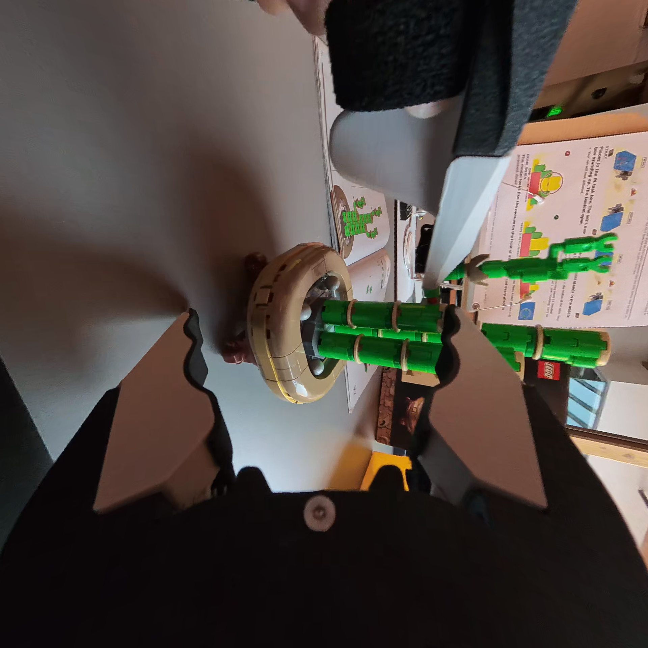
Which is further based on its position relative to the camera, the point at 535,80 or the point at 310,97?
the point at 310,97

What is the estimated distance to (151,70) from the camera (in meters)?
0.12

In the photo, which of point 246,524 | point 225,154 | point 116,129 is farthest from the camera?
point 225,154

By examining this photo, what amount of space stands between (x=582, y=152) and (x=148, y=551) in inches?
23.69

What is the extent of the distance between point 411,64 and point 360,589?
0.11 meters

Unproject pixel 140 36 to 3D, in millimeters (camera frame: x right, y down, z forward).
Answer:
(-78, -122, 115)

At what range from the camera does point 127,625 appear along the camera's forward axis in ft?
0.13

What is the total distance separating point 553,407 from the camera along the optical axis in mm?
386

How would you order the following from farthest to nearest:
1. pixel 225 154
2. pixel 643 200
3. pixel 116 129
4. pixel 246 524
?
pixel 643 200
pixel 225 154
pixel 116 129
pixel 246 524

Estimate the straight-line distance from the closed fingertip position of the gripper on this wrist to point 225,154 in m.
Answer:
0.10

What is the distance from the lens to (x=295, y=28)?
20.3 cm

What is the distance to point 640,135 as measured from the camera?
37.5 cm

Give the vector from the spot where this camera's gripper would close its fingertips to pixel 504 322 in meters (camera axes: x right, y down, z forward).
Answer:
(0.318, 0.011, 0.323)

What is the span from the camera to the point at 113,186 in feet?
0.36

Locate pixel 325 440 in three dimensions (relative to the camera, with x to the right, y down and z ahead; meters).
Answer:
(0.002, 0.133, 0.310)

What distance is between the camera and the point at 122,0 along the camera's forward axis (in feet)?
0.36

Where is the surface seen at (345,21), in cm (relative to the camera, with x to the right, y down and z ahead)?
(0.5, -7.5, 6.8)

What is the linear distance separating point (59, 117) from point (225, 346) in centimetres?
11.8

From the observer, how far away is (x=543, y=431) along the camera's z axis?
69 millimetres

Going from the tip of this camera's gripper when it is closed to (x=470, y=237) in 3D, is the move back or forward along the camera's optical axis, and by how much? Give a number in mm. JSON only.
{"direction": "back", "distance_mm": 51}

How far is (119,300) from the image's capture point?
117mm

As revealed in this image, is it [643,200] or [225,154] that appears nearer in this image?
[225,154]

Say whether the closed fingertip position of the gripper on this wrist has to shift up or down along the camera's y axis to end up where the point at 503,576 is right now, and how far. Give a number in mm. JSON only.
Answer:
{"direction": "down", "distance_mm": 53}

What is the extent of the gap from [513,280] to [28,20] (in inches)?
21.75

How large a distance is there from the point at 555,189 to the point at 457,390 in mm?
503

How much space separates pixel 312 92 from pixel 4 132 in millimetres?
217

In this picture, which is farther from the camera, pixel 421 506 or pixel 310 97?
pixel 310 97
